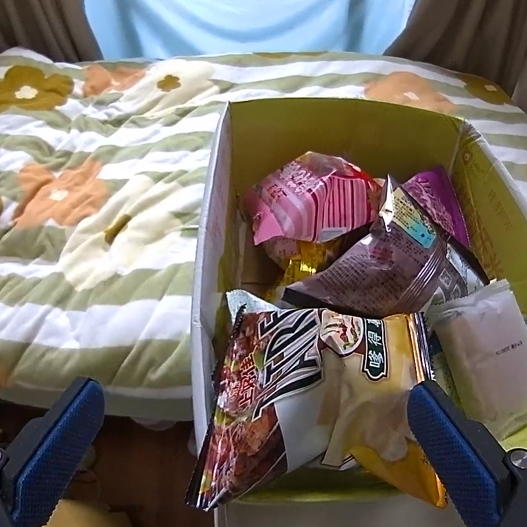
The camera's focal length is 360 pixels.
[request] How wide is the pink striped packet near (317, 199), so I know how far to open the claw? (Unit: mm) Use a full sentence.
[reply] A gripper closing on the pink striped packet near (317, 199) needs an opening of about 98 mm.
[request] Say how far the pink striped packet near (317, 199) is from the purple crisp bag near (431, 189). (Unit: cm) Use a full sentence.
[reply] From the pink striped packet near (317, 199) to the purple crisp bag near (431, 189) it is 12.8 cm.
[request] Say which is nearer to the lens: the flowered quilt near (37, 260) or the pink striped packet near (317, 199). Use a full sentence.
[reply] Of the pink striped packet near (317, 199) and the flowered quilt near (37, 260), the one nearer the lens is the pink striped packet.
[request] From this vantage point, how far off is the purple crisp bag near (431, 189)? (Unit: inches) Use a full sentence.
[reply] In this image, the depth of the purple crisp bag near (431, 189) is roughly 11.7 in.
